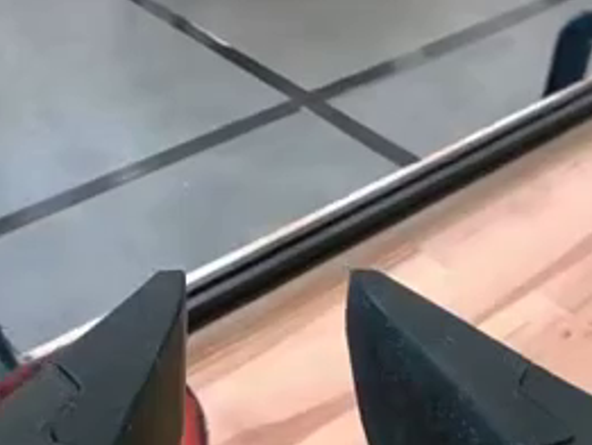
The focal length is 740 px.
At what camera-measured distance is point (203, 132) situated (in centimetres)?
235.3

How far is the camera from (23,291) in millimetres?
1763

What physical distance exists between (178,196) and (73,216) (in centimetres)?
29.9

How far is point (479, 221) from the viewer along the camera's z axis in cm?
53.0

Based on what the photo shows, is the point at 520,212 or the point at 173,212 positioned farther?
the point at 173,212

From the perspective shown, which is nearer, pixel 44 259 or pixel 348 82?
pixel 44 259

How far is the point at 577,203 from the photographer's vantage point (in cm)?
54.5

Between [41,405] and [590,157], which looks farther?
[590,157]

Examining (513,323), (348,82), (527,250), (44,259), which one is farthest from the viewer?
(348,82)

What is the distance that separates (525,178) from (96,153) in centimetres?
188.0

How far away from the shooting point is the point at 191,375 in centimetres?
41.8

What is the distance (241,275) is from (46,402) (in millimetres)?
396

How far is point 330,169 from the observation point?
218.0 cm

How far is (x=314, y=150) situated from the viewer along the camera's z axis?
2259mm

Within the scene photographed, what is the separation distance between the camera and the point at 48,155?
2250 millimetres

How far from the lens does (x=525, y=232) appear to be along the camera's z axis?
1.703ft

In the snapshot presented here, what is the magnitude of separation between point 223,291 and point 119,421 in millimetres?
389

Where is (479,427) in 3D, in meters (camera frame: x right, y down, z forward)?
(0.016, 0.018, 0.070)

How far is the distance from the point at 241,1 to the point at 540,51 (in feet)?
4.16

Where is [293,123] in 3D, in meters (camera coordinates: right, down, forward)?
(-0.014, -0.321, 2.383)

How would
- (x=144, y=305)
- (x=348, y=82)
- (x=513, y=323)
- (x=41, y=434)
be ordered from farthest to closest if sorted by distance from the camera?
(x=348, y=82) > (x=513, y=323) > (x=144, y=305) > (x=41, y=434)

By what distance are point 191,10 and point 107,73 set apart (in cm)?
63.5

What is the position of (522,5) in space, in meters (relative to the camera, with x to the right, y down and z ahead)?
(0.927, -0.900, 3.114)
